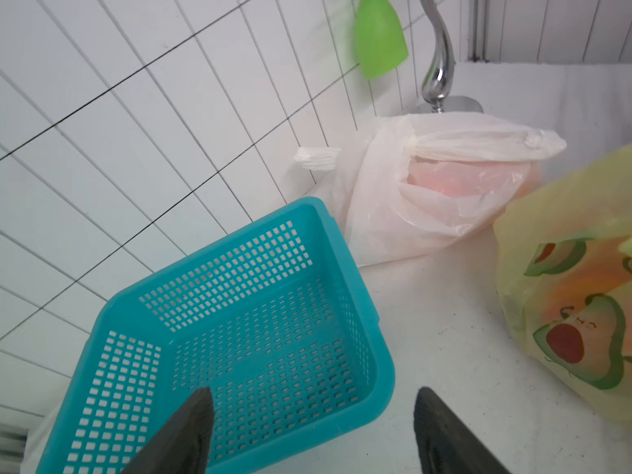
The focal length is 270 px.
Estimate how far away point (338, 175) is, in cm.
38.1
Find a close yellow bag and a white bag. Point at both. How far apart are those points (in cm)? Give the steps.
Close yellow bag: pixel (592, 307), depth ≈ 19.5 cm
White bag: pixel (424, 178), depth ≈ 33.5 cm
Offset across the image ≈ 13.2 cm
Depth offset = 33.5 - 19.5 = 14.0 cm
Straight-line distance = √(offset across the image² + depth offset²) = √(13.2² + 14.0²) = 19.2 cm
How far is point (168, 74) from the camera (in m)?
0.374
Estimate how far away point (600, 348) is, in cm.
19.2
